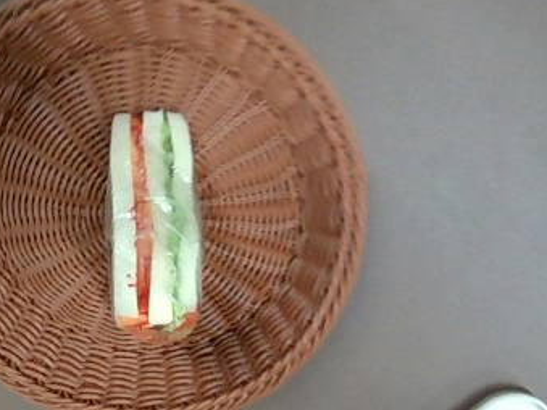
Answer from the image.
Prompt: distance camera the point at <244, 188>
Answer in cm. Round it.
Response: 43 cm

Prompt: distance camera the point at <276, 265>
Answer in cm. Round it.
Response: 44 cm

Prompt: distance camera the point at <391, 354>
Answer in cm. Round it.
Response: 47 cm

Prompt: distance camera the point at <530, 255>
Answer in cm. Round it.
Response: 46 cm

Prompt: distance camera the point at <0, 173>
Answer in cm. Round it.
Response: 42 cm

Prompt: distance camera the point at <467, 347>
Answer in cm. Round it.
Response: 47 cm

